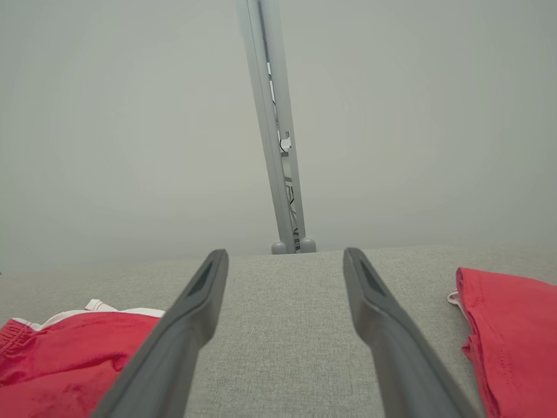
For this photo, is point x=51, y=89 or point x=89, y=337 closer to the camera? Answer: From the camera's viewpoint, the closer of point x=51, y=89 and point x=89, y=337 is point x=89, y=337.
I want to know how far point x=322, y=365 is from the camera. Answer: From the viewpoint of this photo, point x=322, y=365 is 9.0 inches away.
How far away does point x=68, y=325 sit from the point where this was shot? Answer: From the lens, point x=68, y=325 is about 10.3 inches away.
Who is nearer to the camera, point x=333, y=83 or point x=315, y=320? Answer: The nearer to the camera, of point x=333, y=83 and point x=315, y=320, is point x=315, y=320.
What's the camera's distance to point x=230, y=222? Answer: Point x=230, y=222 sits 28.7 inches from the camera.
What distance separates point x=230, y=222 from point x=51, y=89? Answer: The distance of point x=230, y=222 from point x=51, y=89 is about 20.3 inches.
